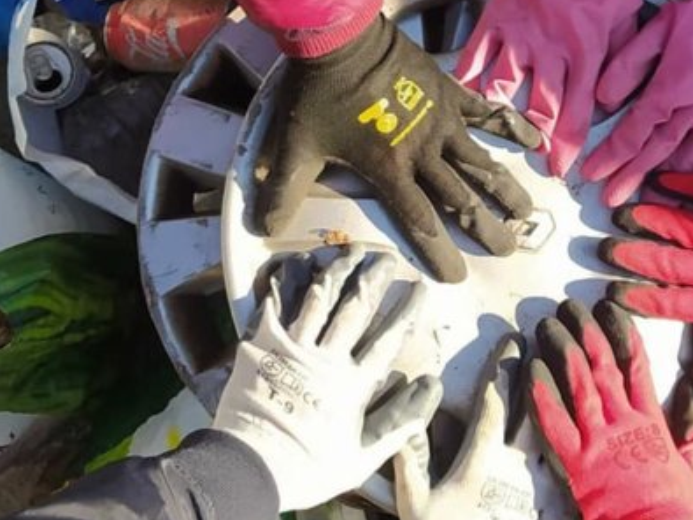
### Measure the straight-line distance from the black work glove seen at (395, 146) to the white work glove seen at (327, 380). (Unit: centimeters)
15.1cm.

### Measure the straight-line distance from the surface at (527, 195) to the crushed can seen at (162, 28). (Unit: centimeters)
31.3cm.

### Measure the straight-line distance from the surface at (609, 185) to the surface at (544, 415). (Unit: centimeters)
16.3cm.

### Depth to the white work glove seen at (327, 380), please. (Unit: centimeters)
102.7cm.

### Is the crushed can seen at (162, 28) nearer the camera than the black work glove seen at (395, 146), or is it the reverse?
The black work glove.

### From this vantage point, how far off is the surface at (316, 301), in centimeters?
104.3cm.

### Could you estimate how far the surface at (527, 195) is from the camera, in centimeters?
109.0cm.

